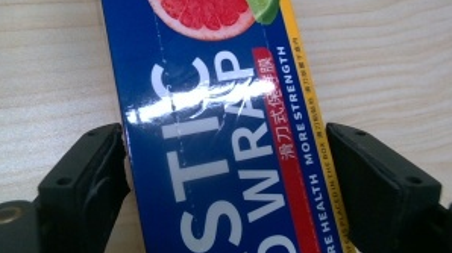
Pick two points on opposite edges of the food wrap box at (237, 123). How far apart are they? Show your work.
Real size ≈ 4.5 cm
Opposite edges: (127, 144), (318, 108)
Apparent size = √((318 − 127)² + (144 − 108)²) = 194 px
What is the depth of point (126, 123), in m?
0.068
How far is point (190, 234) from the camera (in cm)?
6.6
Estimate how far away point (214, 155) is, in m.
0.070
